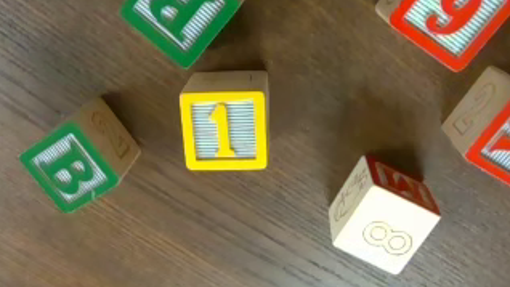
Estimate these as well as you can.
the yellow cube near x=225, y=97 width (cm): 3.1
